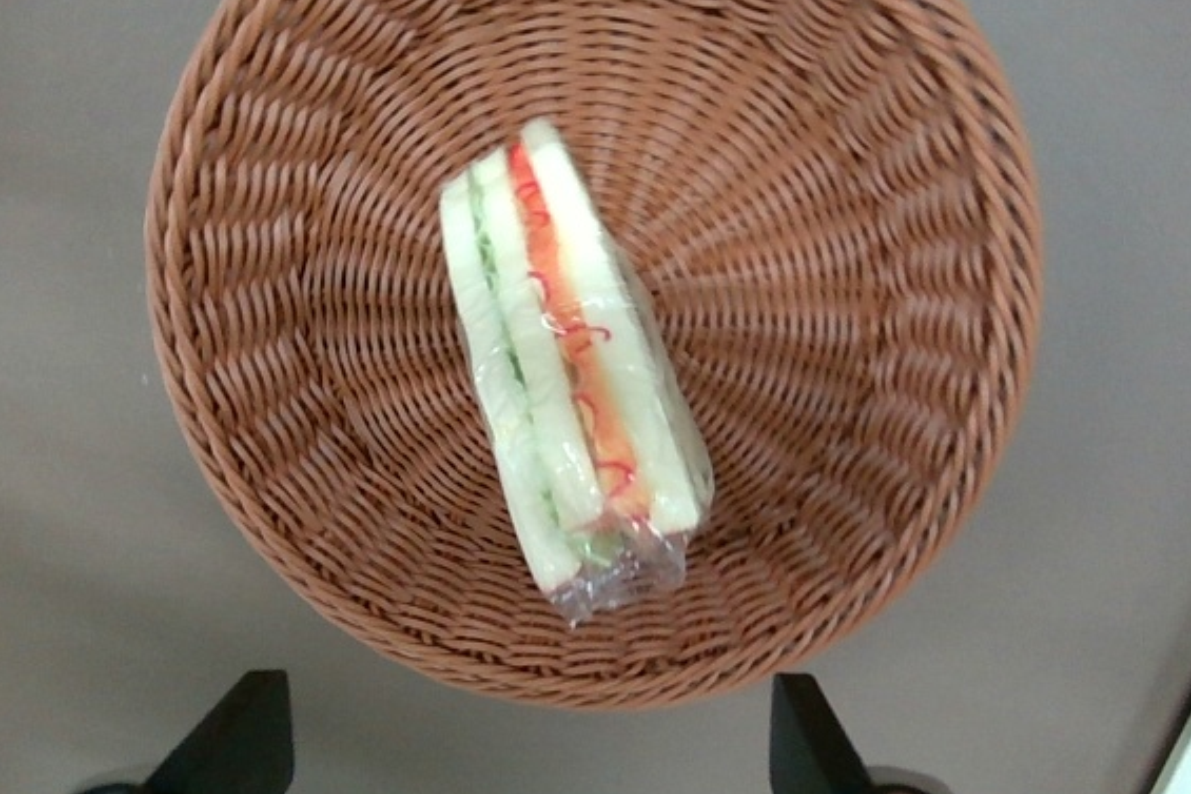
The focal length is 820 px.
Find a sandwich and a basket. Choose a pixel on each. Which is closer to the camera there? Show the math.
Sandwich: at (570, 401), depth: about 22.2 cm
Basket: at (867, 163), depth: about 28.3 cm
Depths: 22.2 < 28.3
Answer: sandwich
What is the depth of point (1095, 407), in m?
0.32
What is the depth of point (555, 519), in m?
0.21
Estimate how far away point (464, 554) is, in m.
0.34
